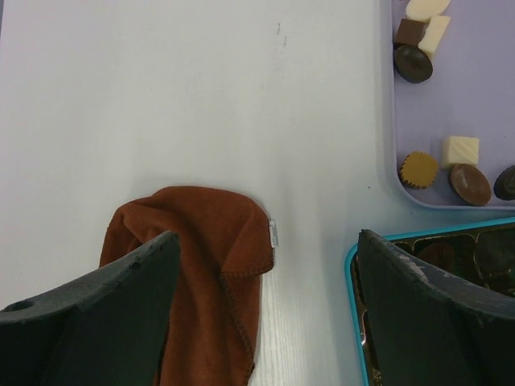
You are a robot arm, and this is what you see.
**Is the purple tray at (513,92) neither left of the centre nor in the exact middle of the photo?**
Yes.

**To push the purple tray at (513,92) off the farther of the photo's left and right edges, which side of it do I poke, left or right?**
Right.

